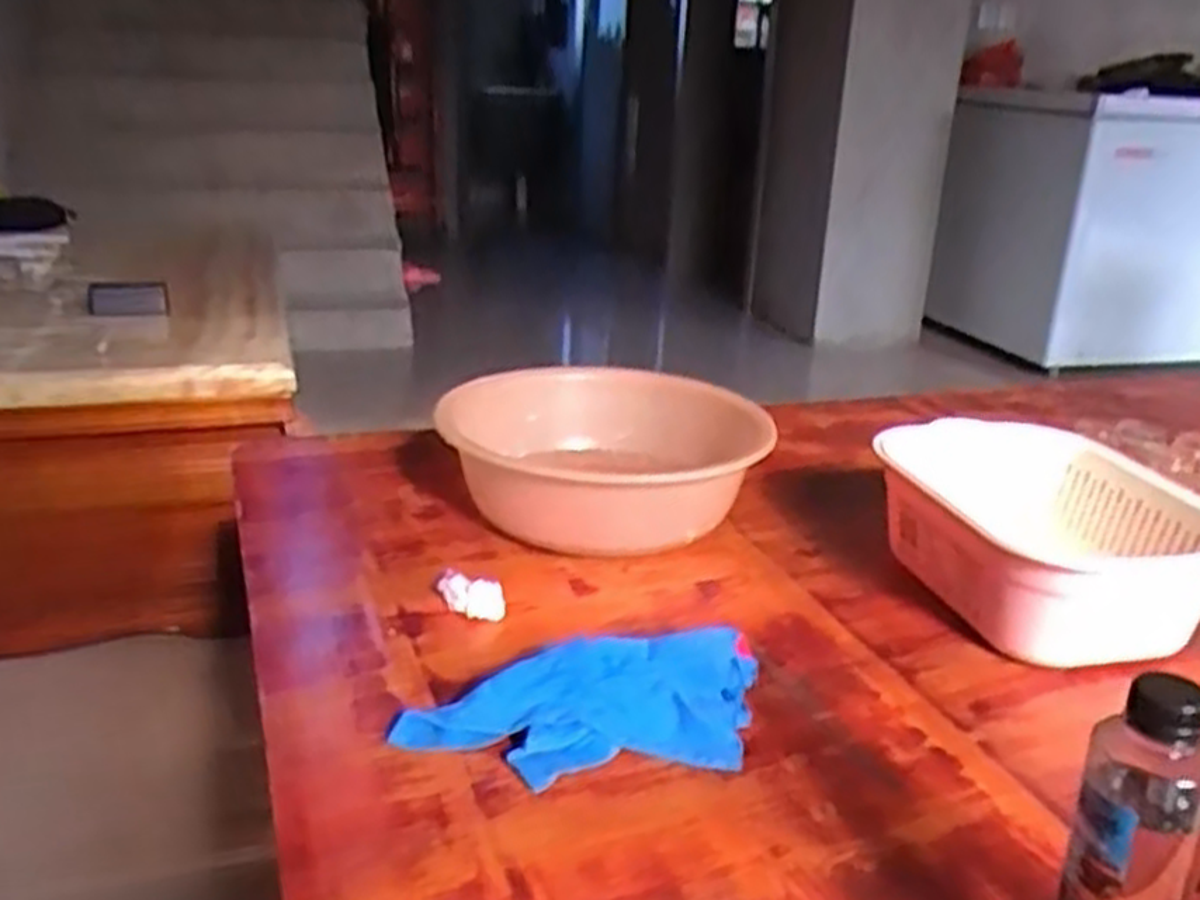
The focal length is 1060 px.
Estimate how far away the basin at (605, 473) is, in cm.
107.6
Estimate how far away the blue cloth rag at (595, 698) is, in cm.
72.9
